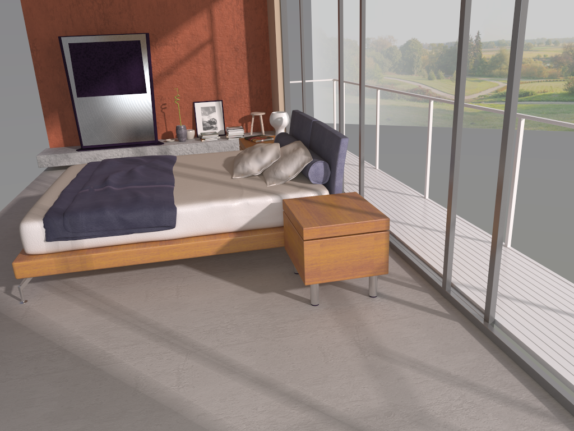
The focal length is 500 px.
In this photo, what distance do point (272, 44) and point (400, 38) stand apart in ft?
55.5

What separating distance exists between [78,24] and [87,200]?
465 cm

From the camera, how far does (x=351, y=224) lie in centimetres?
308

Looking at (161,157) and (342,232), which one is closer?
(342,232)

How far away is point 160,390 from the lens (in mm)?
2513

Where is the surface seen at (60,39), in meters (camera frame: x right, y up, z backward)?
(-3.13, 2.42, -6.85)

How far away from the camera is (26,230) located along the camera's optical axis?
338cm

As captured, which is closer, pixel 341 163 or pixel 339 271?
pixel 339 271

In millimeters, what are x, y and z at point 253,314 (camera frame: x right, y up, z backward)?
(-217, -633, -3180)

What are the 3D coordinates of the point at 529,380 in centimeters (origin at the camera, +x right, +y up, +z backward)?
(120, -82, -246)

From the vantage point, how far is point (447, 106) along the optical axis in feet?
74.2

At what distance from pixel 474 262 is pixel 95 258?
8.84 ft

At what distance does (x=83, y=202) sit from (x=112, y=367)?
1.39 m

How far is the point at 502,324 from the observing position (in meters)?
2.81

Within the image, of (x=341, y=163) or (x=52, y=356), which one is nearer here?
(x=52, y=356)

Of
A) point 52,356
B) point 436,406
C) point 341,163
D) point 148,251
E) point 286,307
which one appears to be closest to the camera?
point 436,406

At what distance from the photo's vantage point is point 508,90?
247 cm

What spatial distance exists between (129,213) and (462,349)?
7.59 feet

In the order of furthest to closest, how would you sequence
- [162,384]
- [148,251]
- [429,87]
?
[429,87] > [148,251] > [162,384]

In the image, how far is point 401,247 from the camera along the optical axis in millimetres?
3948

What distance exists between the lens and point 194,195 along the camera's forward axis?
3780mm

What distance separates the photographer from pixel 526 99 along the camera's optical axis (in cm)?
2106

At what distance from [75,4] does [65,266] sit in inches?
204
